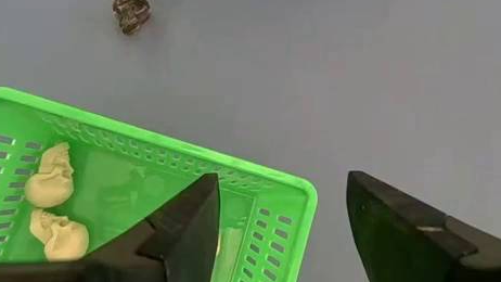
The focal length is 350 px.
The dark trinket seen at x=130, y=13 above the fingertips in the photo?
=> yes
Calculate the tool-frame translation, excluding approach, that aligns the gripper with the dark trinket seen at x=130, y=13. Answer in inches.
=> left 3.1 inches; up 1.9 inches
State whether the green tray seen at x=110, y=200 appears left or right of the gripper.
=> left
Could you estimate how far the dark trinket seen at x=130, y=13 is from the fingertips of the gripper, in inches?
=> 5.9 inches
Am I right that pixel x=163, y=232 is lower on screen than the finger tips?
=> yes
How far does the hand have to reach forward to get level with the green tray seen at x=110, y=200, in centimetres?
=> 7.7 centimetres
